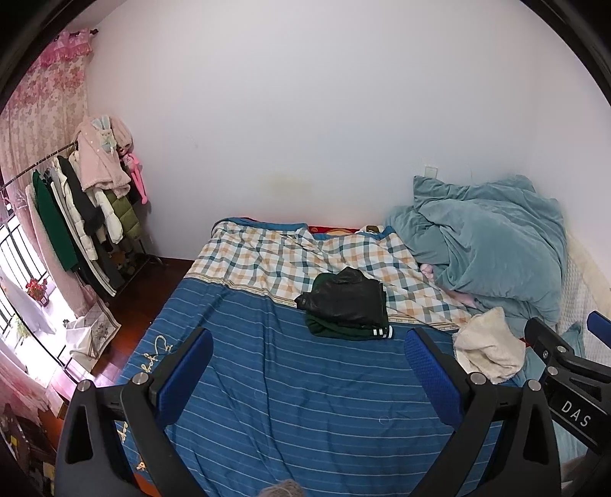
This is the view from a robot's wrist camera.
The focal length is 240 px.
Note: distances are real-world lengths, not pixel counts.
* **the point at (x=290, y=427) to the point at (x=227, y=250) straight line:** 36.4 inches.
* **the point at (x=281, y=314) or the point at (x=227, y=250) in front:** The point at (x=281, y=314).
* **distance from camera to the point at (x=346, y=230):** 54.7 inches.
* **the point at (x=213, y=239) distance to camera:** 50.9 inches.
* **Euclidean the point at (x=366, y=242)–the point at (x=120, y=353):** 66.1 inches.
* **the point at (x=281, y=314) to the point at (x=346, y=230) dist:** 27.7 inches.
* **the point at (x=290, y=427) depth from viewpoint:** 21.5 inches.
